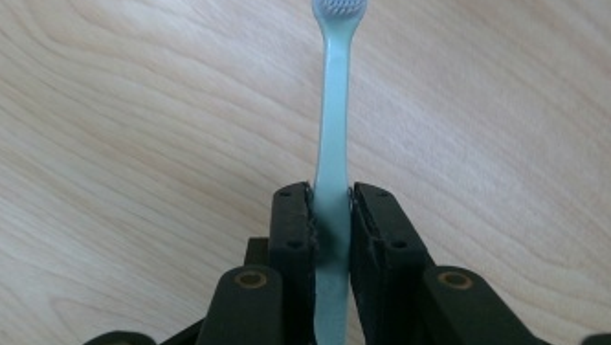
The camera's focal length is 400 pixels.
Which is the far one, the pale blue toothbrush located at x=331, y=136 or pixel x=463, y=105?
pixel x=463, y=105
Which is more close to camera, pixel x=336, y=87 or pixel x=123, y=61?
pixel x=336, y=87
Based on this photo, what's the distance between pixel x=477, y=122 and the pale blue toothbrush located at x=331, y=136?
8.0 cm
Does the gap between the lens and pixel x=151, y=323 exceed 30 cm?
no
